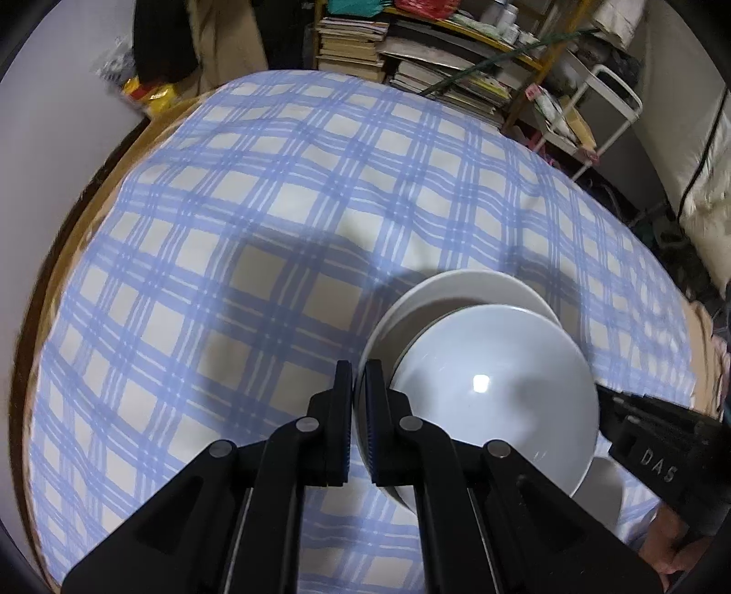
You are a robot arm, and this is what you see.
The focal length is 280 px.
**Question:** What's the depth of pixel (x=134, y=372) in this frame? Use mm. A rough figure will do.
**Answer:** 139 mm

**Question:** Which is farther out, pixel (x=574, y=368) or pixel (x=194, y=267)?
**Answer:** Pixel (x=194, y=267)

**Question:** dist pixel (x=364, y=281) to pixel (x=134, y=372)? Use mm. A rough figure will do.
**Answer:** 171 mm

**Question:** depth of pixel (x=340, y=74)
Use mm. A rough figure will do.
**Answer:** 281 mm

**Question:** If you measured straight from pixel (x=340, y=74) to pixel (x=470, y=229) with a ruler, what would you get? Use mm. A rough figure will do.
**Answer:** 270 mm

**Question:** Pixel (x=194, y=267) is how far from pixel (x=574, y=368)? Use mm. A rough figure will do.
**Answer:** 242 mm

**Question:** What's the depth to pixel (x=364, y=281)? Use mm. A rough figure will do.
**Answer:** 177 mm

